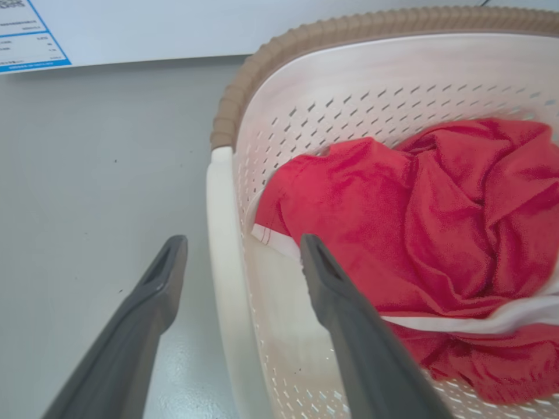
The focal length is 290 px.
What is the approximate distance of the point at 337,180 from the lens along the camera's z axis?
0.836 ft

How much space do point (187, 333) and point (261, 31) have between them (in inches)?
11.13

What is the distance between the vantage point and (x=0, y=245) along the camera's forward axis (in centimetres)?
22.1

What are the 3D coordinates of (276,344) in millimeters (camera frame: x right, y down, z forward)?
(-2, 110, 228)

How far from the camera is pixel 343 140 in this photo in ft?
0.811

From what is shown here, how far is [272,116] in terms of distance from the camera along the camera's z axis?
0.593 feet

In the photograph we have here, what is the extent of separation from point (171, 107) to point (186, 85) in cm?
2.9

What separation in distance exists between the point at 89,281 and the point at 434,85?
1.007ft

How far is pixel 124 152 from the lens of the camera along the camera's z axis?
0.858 feet

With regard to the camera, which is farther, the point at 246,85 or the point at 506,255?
the point at 506,255

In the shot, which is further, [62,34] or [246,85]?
[62,34]

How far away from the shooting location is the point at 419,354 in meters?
0.217

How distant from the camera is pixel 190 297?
0.795ft

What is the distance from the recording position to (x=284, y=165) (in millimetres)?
246

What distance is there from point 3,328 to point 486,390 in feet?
1.213

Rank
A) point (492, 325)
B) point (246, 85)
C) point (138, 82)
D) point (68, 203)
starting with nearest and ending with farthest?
point (246, 85) → point (492, 325) → point (68, 203) → point (138, 82)

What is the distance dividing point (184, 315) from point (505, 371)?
0.769 ft

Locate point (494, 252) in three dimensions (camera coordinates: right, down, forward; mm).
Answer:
(155, 31, 217)

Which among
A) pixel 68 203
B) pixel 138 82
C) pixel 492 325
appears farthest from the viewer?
pixel 138 82

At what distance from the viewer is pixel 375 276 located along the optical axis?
0.765 feet

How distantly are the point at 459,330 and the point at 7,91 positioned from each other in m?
0.445

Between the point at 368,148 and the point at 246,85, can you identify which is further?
the point at 368,148

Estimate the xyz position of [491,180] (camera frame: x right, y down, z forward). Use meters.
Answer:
(0.154, -0.021, 0.222)
